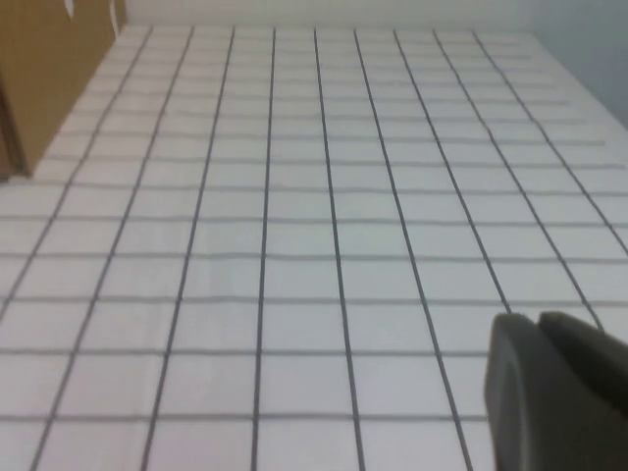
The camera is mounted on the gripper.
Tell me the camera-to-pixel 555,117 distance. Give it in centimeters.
57.2
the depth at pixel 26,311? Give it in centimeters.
33.6
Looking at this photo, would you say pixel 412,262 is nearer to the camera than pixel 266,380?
no
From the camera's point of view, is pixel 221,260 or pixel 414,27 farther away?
pixel 414,27
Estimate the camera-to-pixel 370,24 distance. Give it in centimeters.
72.9
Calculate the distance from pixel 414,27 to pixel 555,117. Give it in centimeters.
24.4
